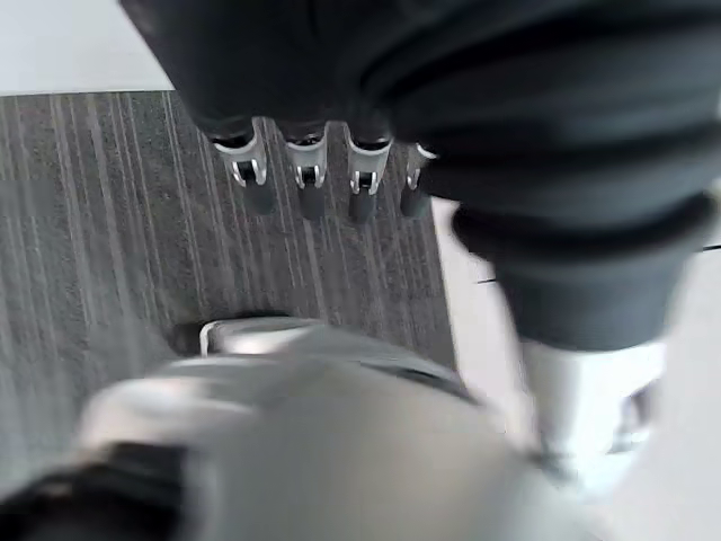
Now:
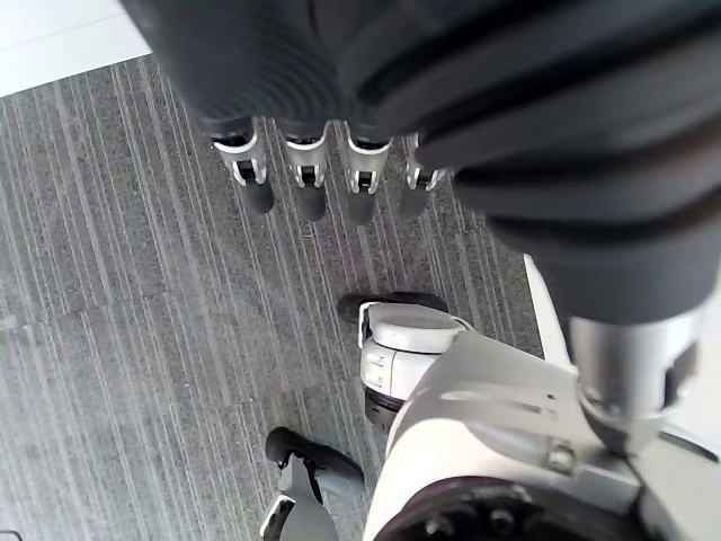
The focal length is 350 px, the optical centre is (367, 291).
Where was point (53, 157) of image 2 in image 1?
out of view
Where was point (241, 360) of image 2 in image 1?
hidden
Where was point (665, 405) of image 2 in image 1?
moved
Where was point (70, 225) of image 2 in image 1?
out of view
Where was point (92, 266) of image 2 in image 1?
out of view
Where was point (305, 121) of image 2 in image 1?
on the gripper
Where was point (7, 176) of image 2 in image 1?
out of view
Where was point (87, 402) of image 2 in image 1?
out of view
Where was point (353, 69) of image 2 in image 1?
on the gripper
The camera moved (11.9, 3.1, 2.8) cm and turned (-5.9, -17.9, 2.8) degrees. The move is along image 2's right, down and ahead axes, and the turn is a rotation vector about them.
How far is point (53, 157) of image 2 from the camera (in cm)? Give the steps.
In image 1: out of view, so can't triangulate
Depth by eye ≈ 57.0 cm
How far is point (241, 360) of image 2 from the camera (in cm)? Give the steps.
In image 1: hidden, so can't triangulate
Depth by eye ≈ 60.7 cm
